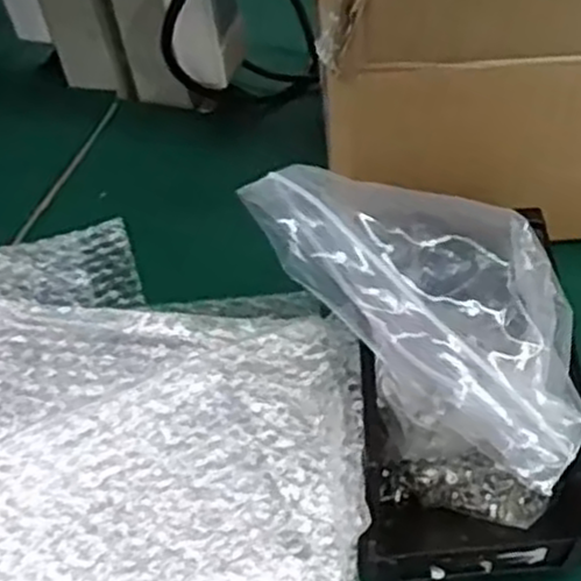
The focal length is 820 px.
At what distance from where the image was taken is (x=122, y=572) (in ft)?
1.290

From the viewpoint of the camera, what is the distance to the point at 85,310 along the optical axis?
491 mm

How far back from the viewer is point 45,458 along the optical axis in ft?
1.405

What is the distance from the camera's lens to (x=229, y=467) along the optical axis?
413mm

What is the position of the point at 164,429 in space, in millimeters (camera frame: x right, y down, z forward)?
(-58, 66, 429)

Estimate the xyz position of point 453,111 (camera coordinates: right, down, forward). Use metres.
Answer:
(0.086, -0.095, 0.416)

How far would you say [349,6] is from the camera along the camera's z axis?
35.1 centimetres

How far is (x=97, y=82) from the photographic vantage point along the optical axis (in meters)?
0.626

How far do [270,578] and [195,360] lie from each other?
12.1cm

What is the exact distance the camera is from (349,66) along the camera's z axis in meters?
0.385

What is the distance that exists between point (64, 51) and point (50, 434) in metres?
0.306

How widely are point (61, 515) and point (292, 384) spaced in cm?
11.7

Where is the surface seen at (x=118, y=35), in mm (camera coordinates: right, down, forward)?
(-118, -181, 592)

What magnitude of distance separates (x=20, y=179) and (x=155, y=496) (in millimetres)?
323

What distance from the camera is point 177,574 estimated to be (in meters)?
0.388

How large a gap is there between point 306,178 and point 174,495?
0.161 m

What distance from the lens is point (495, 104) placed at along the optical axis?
16.31 inches

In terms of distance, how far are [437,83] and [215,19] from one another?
20.8 centimetres
